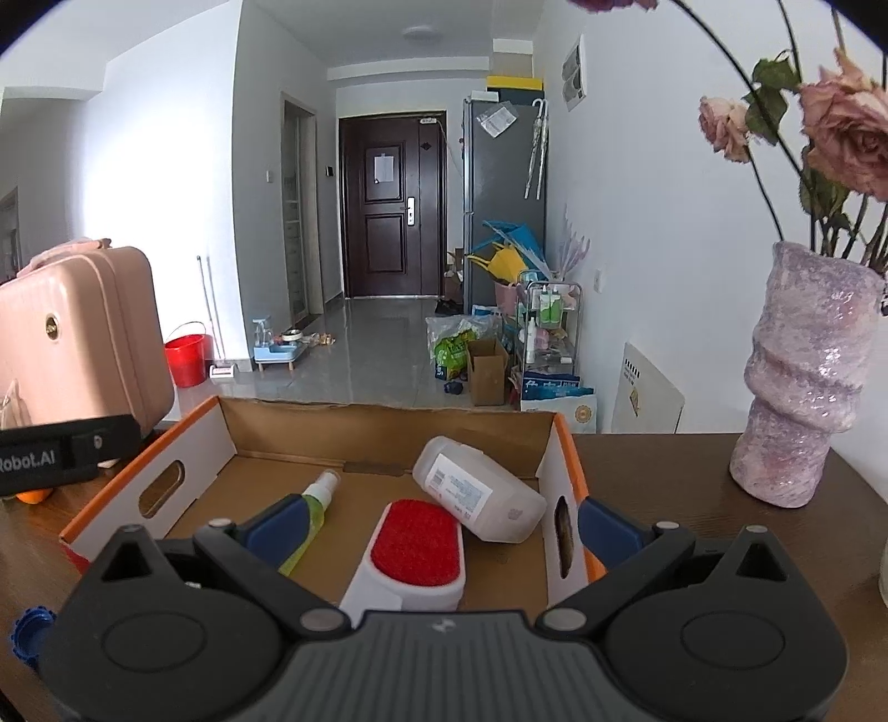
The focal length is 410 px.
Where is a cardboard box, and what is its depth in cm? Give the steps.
Pixel: (488, 359)
Endpoints: (468, 372), (505, 372)
Span in the image = 505 − 468 = 37 px
Actual span ≈ 19.1 cm
Distance = focal length × actual span / span in the image = 410 × 19.1 / 37 = 211.6 cm
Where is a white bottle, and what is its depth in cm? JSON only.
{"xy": [492, 502], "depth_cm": 25.4}
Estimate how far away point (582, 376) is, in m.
1.745
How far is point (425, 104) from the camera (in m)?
3.486
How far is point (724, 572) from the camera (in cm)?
6.1
